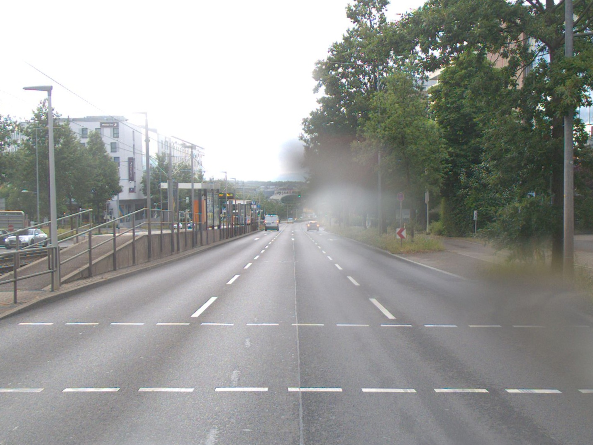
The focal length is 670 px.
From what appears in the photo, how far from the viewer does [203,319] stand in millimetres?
10814

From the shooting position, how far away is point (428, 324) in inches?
409

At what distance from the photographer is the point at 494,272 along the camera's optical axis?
17809 millimetres

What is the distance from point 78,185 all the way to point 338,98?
152 ft

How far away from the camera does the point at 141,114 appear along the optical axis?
24.3 metres

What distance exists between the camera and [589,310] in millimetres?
11342

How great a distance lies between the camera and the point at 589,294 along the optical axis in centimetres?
1242

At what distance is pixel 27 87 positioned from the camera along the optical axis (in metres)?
14.2

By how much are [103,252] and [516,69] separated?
12713 mm

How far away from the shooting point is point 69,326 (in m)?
10.3

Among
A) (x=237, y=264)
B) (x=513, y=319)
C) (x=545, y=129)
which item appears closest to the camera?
(x=513, y=319)

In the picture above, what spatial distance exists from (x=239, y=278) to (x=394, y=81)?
21.3m

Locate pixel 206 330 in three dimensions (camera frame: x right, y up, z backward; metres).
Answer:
(-1.30, -1.49, -9.69)

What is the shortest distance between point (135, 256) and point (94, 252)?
2.35 m

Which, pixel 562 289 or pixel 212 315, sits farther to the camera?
pixel 562 289

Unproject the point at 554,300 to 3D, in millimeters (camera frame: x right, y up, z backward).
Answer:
(4961, -1429, -12803)

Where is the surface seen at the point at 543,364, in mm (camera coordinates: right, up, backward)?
(2798, -1534, -7539)

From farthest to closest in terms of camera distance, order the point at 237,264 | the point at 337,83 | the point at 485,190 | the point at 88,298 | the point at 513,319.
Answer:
the point at 485,190
the point at 337,83
the point at 237,264
the point at 88,298
the point at 513,319

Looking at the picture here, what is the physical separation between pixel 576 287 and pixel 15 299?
10.9 meters

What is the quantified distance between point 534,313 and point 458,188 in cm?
3778

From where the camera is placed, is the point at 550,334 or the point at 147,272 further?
the point at 147,272

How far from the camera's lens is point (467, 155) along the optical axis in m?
48.1

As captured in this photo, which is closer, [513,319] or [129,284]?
[513,319]
